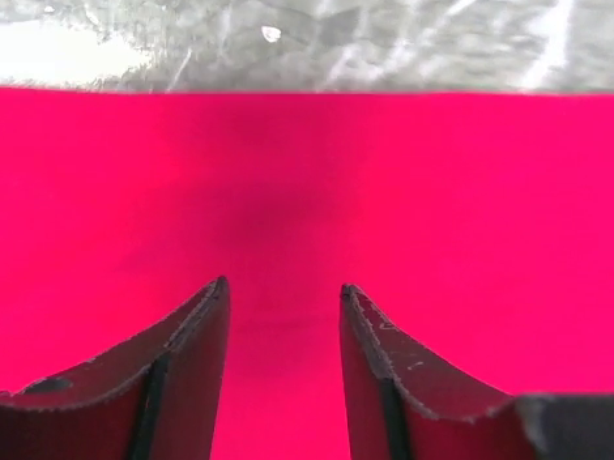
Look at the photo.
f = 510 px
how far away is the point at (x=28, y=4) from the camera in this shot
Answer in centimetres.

18.3 cm

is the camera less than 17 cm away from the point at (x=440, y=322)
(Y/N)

N

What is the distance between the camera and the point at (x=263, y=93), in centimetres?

21.0 cm

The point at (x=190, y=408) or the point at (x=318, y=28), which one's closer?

The point at (x=190, y=408)

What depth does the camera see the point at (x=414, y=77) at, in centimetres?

23.5 cm

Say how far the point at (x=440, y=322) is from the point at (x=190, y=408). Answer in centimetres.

19.1 cm

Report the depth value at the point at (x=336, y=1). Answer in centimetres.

21.6 cm

